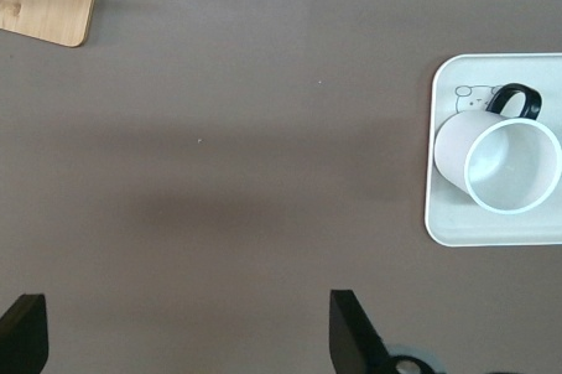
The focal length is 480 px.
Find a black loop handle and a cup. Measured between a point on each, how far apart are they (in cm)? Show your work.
Black loop handle: pixel (532, 100), depth ~ 49.0 cm
Cup: pixel (503, 160), depth ~ 54.3 cm
Gap across the image ~ 6.6 cm
Depth gap = 54.3 - 49.0 = 5.3 cm
Total distance = sqrt(gap across the image**2 + depth gap**2) = sqrt(6.6**2 + 5.3**2) = 8.5 cm
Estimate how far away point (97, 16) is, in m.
0.51
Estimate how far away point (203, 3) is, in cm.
51.1
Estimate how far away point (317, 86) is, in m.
0.53
